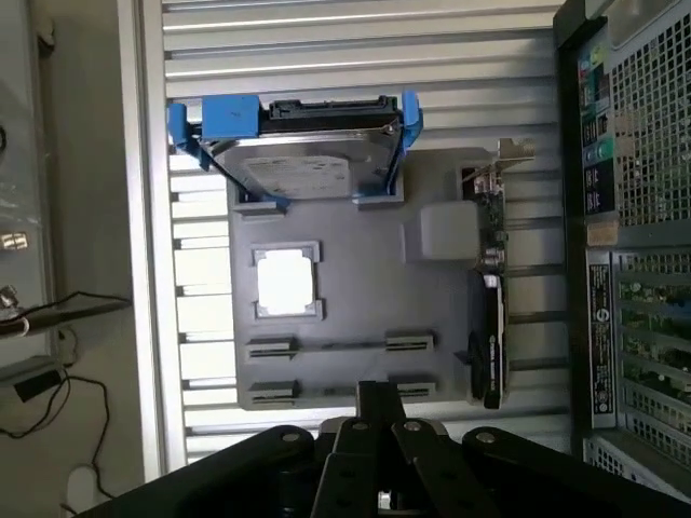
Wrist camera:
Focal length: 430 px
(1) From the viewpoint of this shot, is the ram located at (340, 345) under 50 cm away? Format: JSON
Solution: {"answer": true}
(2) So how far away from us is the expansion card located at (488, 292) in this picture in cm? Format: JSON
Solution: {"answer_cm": 27.4}
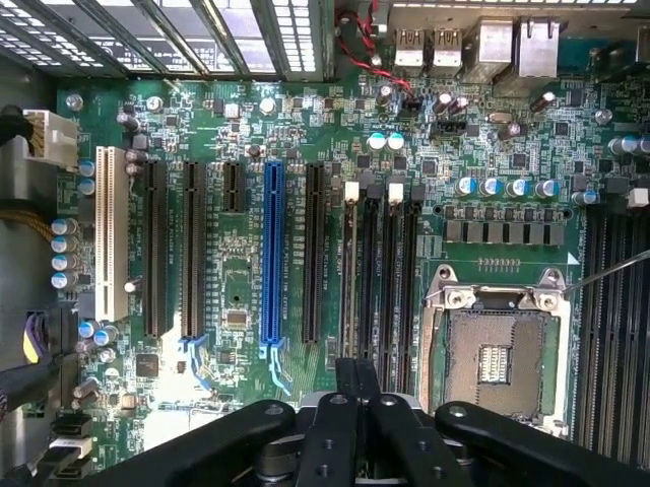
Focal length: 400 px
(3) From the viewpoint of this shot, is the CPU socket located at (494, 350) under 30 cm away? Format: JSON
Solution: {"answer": true}
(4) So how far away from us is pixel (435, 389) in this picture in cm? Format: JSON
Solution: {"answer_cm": 20.8}
